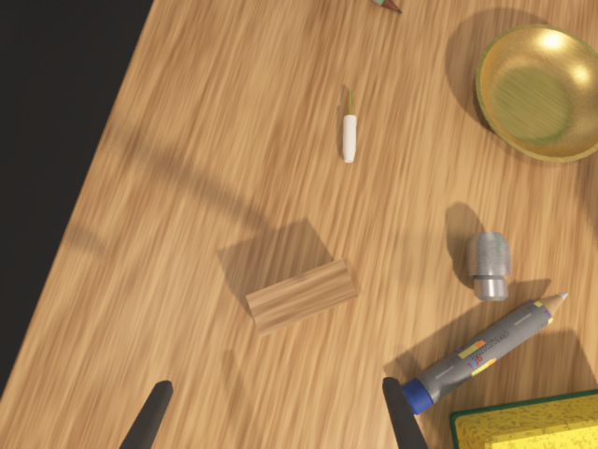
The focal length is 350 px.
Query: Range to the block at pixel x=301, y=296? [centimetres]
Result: 18cm.
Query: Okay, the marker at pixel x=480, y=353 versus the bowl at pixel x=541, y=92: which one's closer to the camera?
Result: The marker.
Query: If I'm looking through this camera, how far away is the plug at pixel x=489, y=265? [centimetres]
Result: 20cm.
